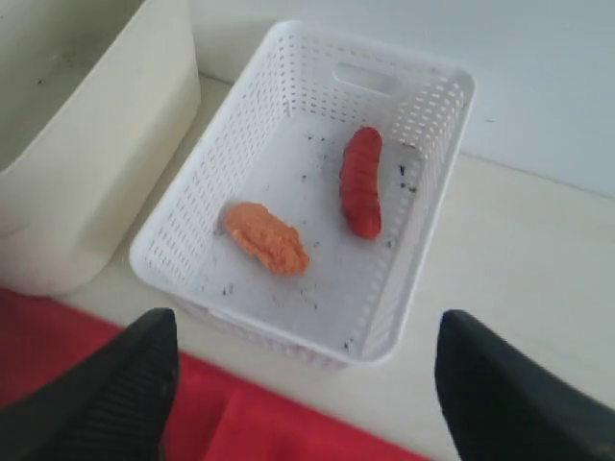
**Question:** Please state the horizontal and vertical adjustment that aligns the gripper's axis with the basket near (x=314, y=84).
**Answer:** It's 9 mm to the right and 38 mm up.

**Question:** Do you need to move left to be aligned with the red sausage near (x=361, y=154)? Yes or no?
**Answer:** No

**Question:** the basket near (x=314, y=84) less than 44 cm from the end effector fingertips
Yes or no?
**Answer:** Yes

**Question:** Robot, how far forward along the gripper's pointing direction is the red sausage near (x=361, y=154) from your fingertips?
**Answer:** About 251 mm, forward only.

